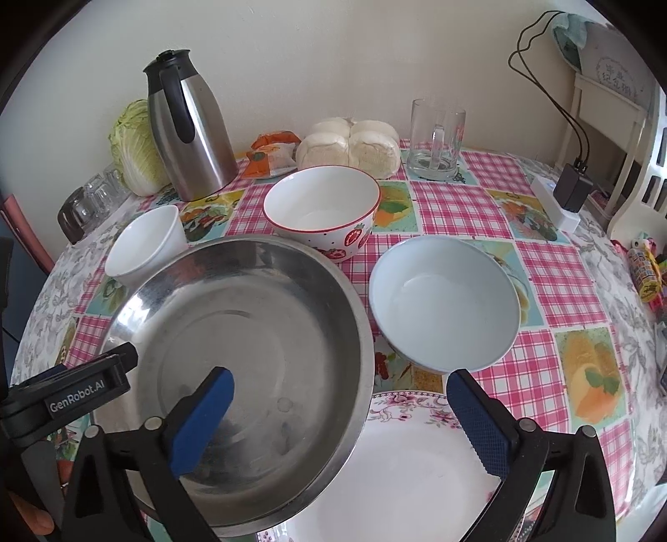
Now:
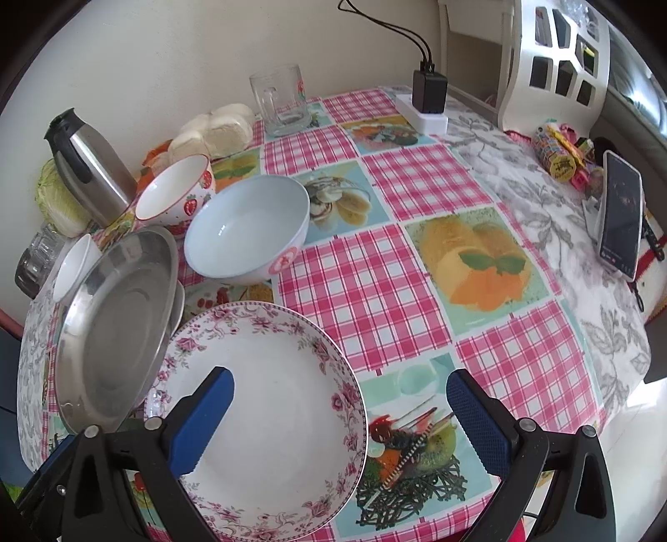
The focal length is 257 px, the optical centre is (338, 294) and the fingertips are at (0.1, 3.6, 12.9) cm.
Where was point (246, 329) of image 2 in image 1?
[419, 418]
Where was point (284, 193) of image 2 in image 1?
[484, 272]
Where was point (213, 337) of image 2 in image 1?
[376, 419]
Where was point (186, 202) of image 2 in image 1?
[352, 231]
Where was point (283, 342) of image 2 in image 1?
[457, 438]
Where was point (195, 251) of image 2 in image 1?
[380, 306]
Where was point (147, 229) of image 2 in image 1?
[291, 244]
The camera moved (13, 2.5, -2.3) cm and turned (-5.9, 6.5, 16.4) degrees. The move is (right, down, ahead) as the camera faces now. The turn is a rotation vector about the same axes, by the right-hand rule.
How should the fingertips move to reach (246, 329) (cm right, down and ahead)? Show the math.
In image 1: (419, 418)
Lens distortion: too large to triangulate
Depth ≈ 19.2 cm
Right of the camera ≈ -7.2 cm
Down from the camera ≈ 2.8 cm
From the fingertips = (right, down, depth) - fingertips = (-7.2, 2.8, 19.2) - (0.1, 3.6, 12.9) = (-7.3, -0.8, 6.3) cm
Would the fingertips close on that exact spot? no
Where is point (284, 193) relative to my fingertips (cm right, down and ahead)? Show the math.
In image 1: (484, 272)
Lens distortion: too large to triangulate
Depth ≈ 21.9 cm
Right of the camera ≈ -4.9 cm
Down from the camera ≈ -9.2 cm
From the fingertips = (right, down, depth) - fingertips = (-4.9, -9.2, 21.9) - (0.1, 3.6, 12.9) = (-5.0, -12.8, 9.0) cm
Would the fingertips close on that exact spot? no
